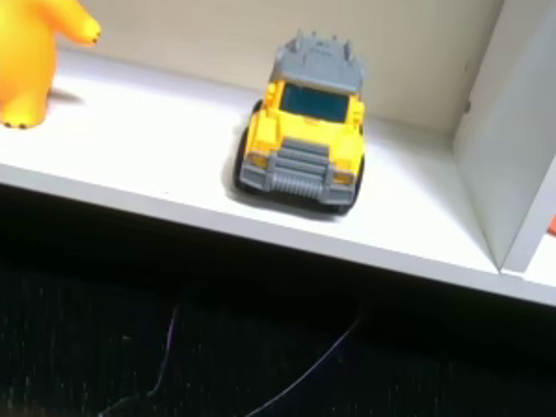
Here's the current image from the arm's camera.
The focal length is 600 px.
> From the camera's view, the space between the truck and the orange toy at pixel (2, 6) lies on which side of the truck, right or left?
left
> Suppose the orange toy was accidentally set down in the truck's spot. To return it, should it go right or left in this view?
left
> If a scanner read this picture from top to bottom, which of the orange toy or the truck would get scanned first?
the orange toy
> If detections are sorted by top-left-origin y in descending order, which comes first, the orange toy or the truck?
the truck
